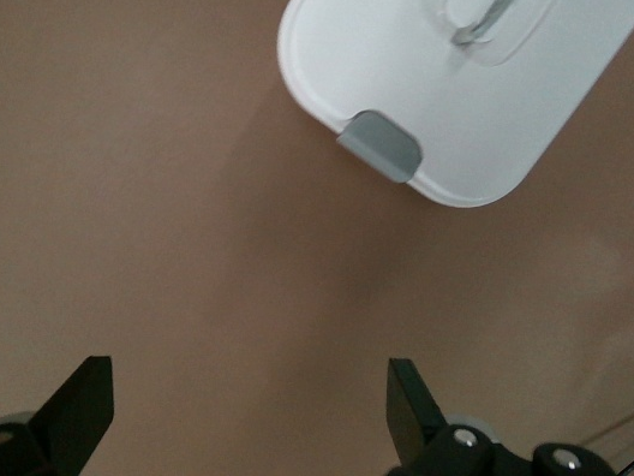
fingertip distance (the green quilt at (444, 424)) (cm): not found
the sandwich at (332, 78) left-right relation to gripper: not found
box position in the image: (470, 43)
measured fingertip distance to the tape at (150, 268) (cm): not in the image
